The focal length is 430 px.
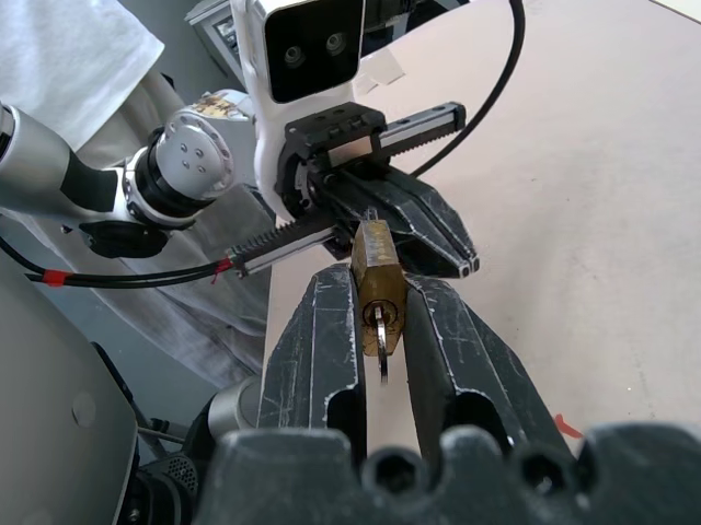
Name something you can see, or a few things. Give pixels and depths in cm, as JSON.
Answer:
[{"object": "padlock", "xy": [378, 286], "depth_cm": 9.0}]

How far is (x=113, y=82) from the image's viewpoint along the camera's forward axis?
59.4cm

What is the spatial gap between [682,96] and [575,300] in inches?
7.43

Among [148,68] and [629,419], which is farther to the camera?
[148,68]

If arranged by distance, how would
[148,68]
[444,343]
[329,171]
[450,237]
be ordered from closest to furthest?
[444,343], [450,237], [329,171], [148,68]

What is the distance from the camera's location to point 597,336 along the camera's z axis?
0.717ft

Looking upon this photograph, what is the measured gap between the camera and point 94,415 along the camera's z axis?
26.8 cm

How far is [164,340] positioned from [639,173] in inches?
31.52

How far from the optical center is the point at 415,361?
8.1 cm

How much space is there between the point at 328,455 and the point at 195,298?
2.476ft

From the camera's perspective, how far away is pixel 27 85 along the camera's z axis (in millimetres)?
505

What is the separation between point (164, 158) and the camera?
0.936 feet

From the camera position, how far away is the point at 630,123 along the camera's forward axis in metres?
0.30

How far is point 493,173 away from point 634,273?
0.13 meters

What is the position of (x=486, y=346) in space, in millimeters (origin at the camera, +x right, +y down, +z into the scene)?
(23, 14, 70)

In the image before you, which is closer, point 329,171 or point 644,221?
point 329,171

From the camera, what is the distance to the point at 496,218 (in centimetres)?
29.9

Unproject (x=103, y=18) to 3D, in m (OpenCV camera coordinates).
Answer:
(-0.328, -0.332, 0.581)
